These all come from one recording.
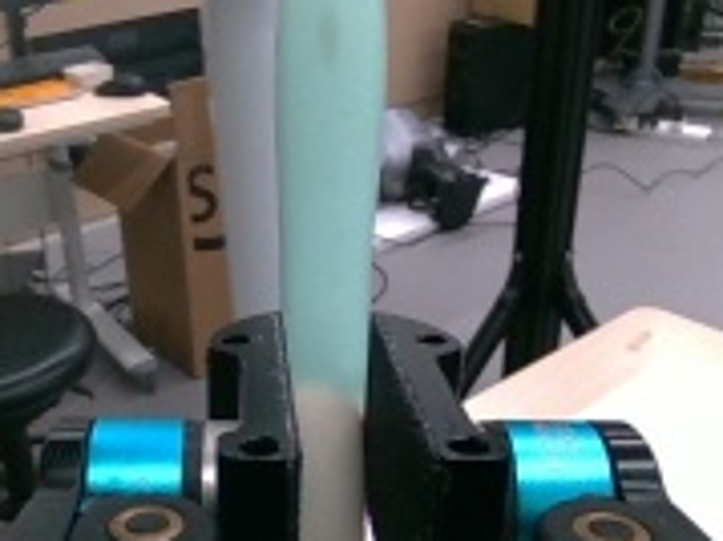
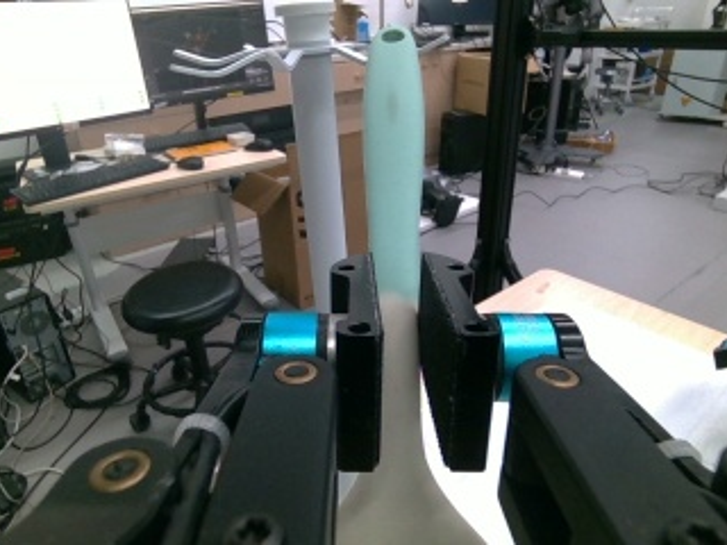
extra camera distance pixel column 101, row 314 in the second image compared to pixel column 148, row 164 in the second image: 26 centimetres.
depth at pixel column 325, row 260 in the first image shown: 11 centimetres.
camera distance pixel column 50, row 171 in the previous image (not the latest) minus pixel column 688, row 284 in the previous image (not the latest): -48 centimetres.
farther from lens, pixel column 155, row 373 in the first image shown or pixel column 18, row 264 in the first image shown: Pixel column 18, row 264 in the first image shown.
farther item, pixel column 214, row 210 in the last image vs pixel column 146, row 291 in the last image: Pixel column 214, row 210 in the last image.
